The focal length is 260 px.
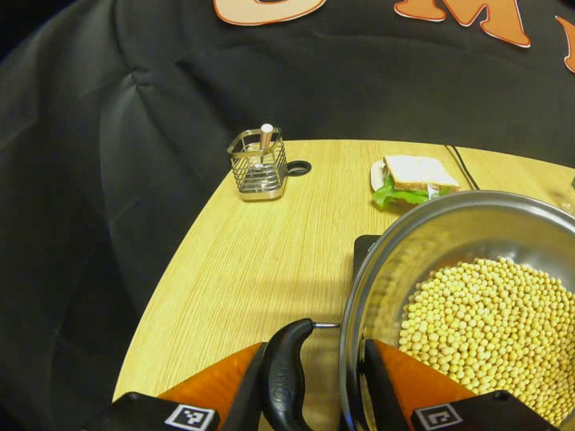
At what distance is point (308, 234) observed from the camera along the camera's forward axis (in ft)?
1.415

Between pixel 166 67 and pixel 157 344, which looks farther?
pixel 166 67

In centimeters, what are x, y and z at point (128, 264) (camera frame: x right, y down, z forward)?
(-50.0, 15.7, 67.5)

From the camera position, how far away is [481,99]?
17.89 inches

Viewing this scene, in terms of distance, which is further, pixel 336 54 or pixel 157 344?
pixel 336 54

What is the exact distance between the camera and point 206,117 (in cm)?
63.6

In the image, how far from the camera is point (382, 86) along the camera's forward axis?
508mm

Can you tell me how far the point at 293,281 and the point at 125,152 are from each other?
0.589 m

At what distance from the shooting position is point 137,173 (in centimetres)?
63.1

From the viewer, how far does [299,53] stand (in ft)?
1.549

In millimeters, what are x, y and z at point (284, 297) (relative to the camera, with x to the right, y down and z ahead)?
(-5, 128, 339)

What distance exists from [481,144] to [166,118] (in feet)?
2.981

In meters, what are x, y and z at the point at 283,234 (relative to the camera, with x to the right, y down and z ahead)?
(-0.008, 0.037, 0.440)

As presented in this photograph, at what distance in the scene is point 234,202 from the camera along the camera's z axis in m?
0.534

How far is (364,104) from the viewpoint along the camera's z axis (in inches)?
22.13

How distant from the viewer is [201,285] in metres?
0.378

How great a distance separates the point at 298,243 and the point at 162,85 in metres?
0.573

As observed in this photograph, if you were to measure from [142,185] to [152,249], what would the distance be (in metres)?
0.231

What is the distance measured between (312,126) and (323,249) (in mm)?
403

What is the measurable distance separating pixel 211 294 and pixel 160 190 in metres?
0.488

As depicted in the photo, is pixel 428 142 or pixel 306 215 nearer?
pixel 306 215
